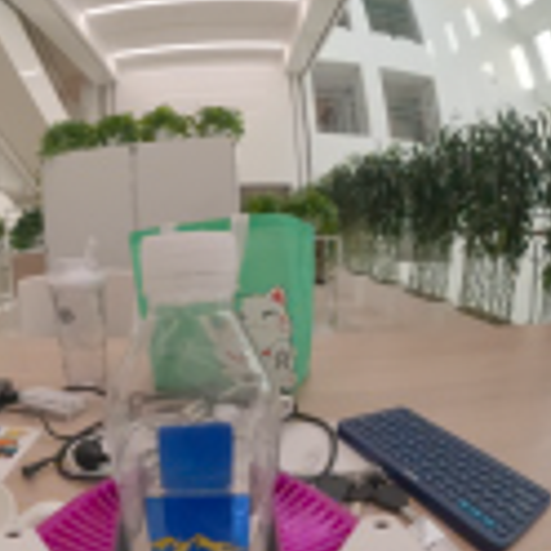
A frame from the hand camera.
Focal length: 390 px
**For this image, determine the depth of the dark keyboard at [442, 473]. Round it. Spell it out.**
thirty-three centimetres

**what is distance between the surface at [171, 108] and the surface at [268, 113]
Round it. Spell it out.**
four hundred forty-six centimetres

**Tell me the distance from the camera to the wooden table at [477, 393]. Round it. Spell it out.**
fifty-six centimetres

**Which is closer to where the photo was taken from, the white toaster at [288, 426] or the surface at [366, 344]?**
white toaster not visible

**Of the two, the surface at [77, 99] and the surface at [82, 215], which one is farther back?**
the surface at [77, 99]

